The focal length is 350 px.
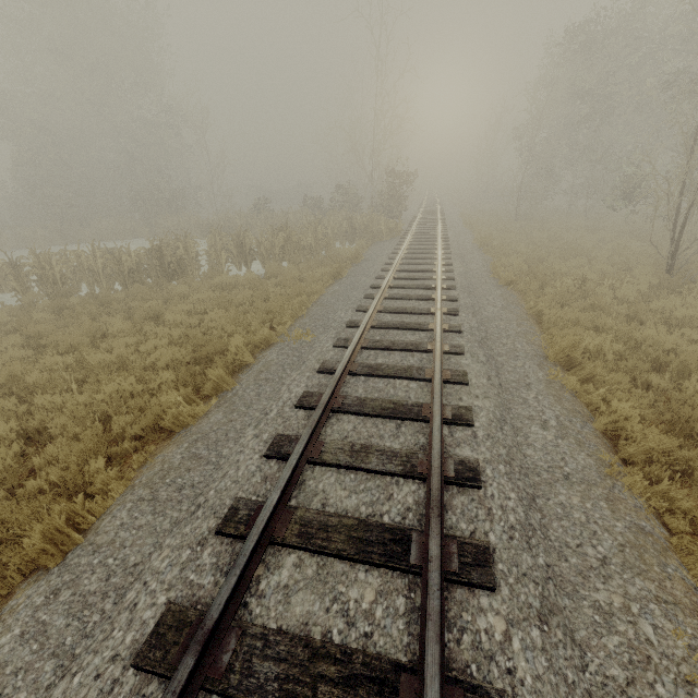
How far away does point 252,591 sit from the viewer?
112 inches

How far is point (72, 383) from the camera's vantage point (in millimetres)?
6980

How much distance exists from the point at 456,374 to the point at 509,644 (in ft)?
12.1

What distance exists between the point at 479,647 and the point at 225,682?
5.71 feet

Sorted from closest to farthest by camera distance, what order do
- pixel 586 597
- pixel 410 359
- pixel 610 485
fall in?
pixel 586 597
pixel 610 485
pixel 410 359

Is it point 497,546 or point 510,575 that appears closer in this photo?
point 510,575

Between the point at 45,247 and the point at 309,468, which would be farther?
the point at 45,247

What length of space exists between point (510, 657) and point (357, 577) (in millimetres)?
1185

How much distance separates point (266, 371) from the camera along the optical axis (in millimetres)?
6508

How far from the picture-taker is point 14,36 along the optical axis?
2548 cm

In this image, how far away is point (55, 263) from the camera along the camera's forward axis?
39.7ft

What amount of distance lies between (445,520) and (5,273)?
16.8m

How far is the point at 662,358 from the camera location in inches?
261

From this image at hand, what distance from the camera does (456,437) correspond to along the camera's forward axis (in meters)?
4.41

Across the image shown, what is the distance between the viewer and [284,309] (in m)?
9.70

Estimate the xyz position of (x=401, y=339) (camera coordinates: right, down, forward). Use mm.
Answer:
(1080, -189, 7125)

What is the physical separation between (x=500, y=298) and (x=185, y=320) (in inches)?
343

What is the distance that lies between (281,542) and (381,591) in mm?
962

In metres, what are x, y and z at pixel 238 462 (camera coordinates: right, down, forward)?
(-1.34, 1.38, 4.22)

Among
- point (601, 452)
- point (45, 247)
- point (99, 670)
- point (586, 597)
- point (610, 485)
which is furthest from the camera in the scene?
point (45, 247)

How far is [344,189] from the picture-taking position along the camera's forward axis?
28.4m

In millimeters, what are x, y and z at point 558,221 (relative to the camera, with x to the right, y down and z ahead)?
(14062, -8510, 23375)
